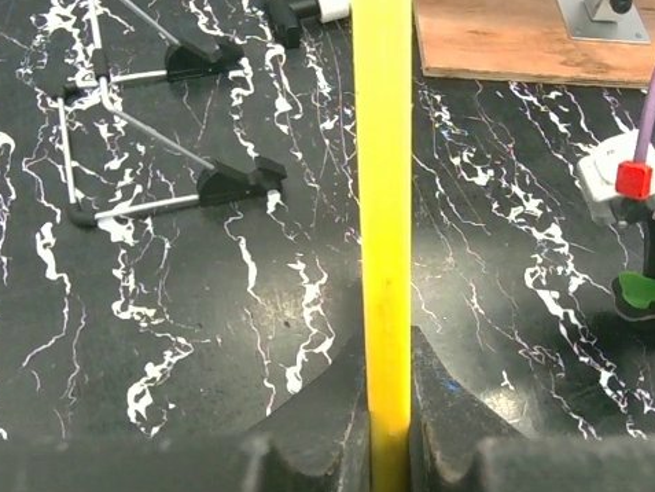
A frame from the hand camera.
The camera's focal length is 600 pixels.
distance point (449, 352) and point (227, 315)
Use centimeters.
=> 17.2 centimeters.
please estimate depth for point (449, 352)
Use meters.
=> 0.449 meters.
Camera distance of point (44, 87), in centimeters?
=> 57.1 centimeters.
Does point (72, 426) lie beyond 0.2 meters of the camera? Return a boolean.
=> True
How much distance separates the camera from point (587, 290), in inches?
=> 19.0 inches.
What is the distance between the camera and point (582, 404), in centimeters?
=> 43.1 centimeters.
